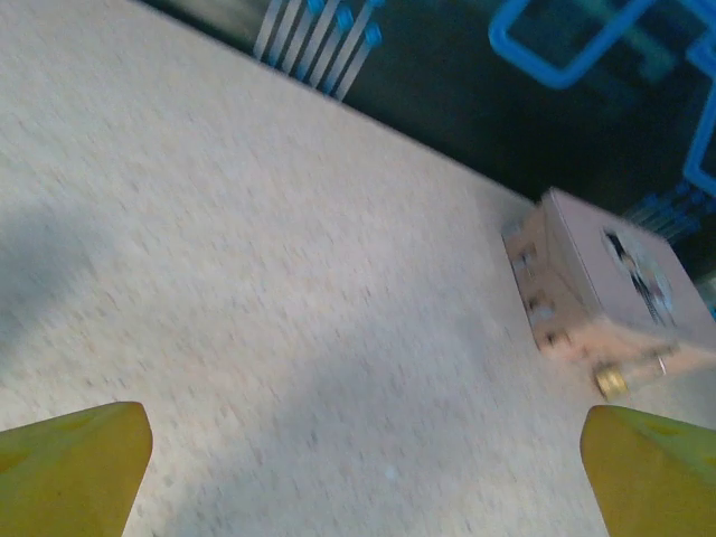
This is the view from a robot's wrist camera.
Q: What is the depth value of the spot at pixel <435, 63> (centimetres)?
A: 52.8
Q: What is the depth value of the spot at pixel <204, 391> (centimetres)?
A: 28.3
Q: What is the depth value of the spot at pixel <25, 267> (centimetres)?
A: 27.0
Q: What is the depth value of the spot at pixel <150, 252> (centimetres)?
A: 31.7
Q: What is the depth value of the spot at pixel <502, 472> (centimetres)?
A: 36.3
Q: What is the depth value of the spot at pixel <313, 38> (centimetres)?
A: 50.9
